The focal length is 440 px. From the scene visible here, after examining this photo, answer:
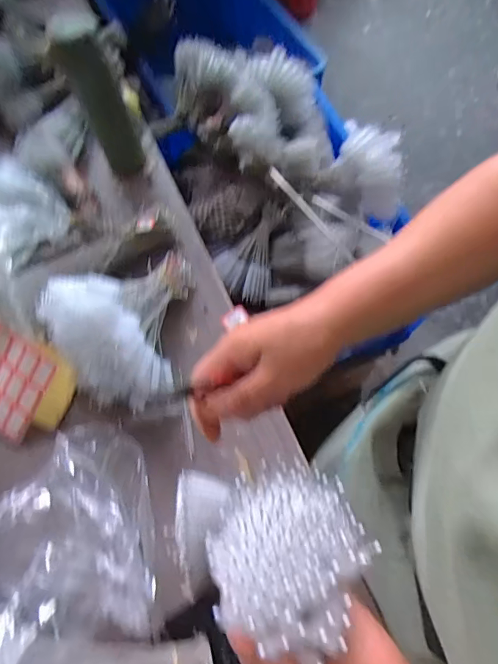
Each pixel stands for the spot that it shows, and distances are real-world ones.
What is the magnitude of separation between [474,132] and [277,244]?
51.41 inches

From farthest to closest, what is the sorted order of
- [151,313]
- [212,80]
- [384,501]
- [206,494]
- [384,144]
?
[212,80] > [384,144] > [151,313] > [206,494] > [384,501]

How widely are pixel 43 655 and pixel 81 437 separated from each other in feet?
0.73

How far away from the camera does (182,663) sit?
0.44m

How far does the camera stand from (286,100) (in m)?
0.87

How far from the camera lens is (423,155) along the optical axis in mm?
1578

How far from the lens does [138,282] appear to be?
0.54 meters

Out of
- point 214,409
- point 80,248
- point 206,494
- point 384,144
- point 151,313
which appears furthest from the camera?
point 384,144

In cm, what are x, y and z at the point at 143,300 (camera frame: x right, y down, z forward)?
(-12.9, -3.8, 53.2)

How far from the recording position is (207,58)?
802 mm

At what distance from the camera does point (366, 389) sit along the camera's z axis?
2.604 feet

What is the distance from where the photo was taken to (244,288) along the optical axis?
77.0cm

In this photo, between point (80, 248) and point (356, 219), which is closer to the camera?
point (80, 248)

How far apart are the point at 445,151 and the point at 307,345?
63.37 inches

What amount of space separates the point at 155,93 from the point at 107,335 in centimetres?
90.4

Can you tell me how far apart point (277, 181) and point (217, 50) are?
11.33 inches

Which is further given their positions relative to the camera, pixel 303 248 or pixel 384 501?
pixel 303 248

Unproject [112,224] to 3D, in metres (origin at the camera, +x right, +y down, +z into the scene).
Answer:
(-0.203, -0.160, 0.648)

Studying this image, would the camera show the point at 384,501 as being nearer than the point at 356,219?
Yes

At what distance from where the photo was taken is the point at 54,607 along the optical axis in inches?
16.17

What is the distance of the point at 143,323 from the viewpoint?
522 millimetres

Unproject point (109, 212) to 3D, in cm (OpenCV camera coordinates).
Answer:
(-21.2, -18.1, 66.3)

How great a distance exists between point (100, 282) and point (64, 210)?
0.815 ft
